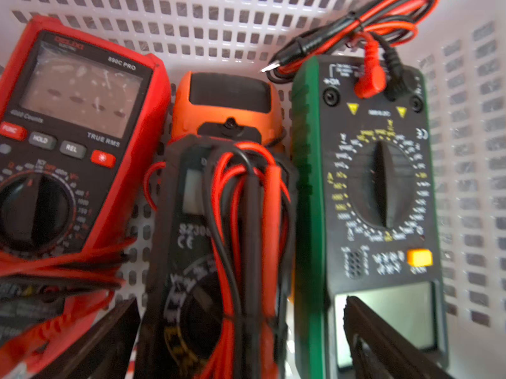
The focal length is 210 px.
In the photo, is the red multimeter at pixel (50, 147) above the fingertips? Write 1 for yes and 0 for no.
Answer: 1.
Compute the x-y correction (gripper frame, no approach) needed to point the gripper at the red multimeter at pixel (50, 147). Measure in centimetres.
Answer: To line the gripper up with the red multimeter at pixel (50, 147) in its own frame, it should move 10 centimetres to the left and 5 centimetres up.
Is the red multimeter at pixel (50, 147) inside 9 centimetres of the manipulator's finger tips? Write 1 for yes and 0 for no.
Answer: 0
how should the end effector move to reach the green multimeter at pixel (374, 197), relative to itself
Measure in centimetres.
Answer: 7 centimetres to the right, 3 centimetres up and 4 centimetres forward, relative to the hand.
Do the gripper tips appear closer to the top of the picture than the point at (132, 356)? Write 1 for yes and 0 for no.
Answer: 1.
